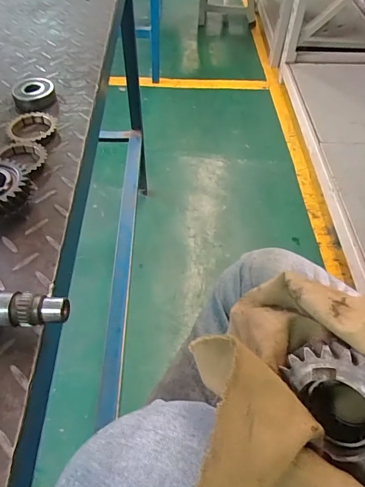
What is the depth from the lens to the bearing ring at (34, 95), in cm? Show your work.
Edge pixels: (11, 95), (56, 95)
Physical size parallel to the image plane ≈ 5.5 cm
Size in pixels = 56 − 11 = 45 px
Focal length ≈ 380 px
Depth = focal length × physical size / size in pixels = 380 × 5.5 / 45 = 46.4 cm
